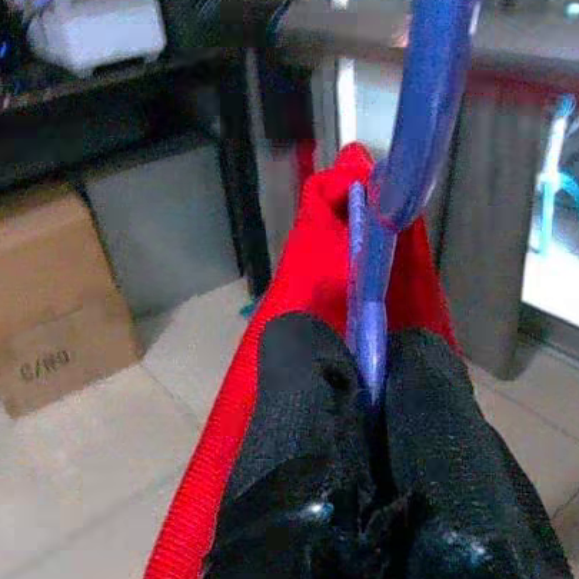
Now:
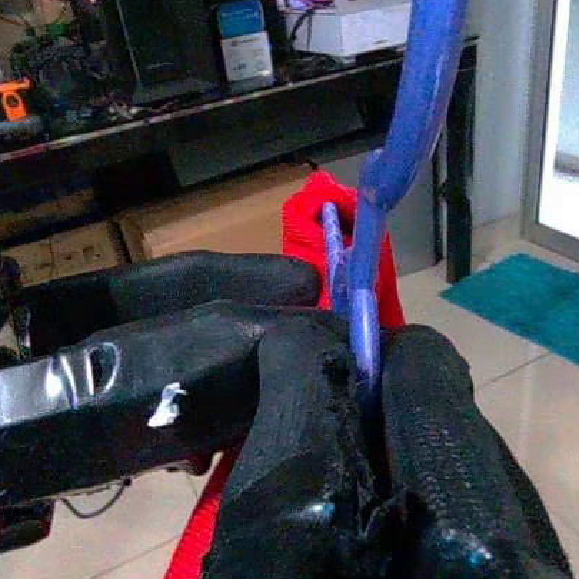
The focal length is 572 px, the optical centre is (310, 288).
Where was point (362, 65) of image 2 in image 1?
[102, 76]
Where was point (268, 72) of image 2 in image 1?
out of view
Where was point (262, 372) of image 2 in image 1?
on the gripper
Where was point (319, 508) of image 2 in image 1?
on the gripper
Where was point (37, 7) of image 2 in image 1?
out of view
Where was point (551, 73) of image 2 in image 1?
[336, 75]
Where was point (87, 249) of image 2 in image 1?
out of view
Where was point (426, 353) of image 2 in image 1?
on the gripper
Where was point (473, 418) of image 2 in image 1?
on the gripper
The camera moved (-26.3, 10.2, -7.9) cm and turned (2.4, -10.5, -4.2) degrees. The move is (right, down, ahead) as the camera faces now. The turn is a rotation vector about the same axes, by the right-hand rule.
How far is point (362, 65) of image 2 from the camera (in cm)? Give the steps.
Match in image 1: (102, 76)
Lens distortion: small
With the camera's turn undone = (102, 76) rotated by (-2.4, 10.5, 4.2) degrees = (230, 102)
Shift in x = 230 − 362 = -132 px
Pixels from centre = 230 − 310 = -80 px
Depth = (focal length × move right − pixels from centre × move ahead) ÷ shift = (572 × (-26.3) − (-80) × (-7.9)) ÷ (-132) = (-15043.6 − 632) ÷ (-132) = -15675.6 ÷ (-132) = 118.8 cm
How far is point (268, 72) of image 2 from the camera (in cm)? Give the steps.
Match in image 1: out of view, so can't triangulate
Depth by eye ≈ 124.1 cm
